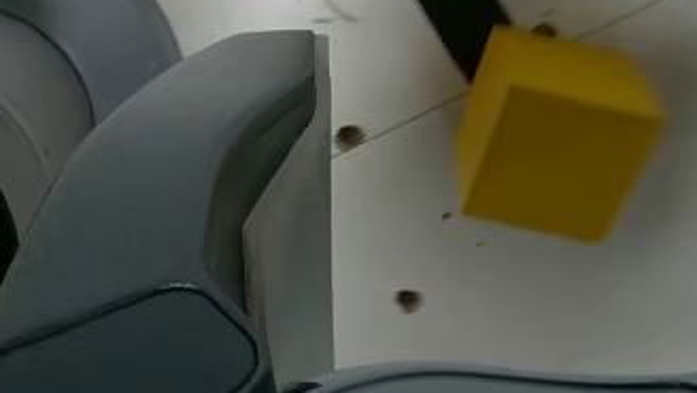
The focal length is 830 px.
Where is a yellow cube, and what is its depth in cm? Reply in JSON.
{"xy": [564, 117], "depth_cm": 20.4}
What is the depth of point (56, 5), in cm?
23.7
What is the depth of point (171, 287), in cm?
7.7
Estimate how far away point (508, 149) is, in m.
0.210
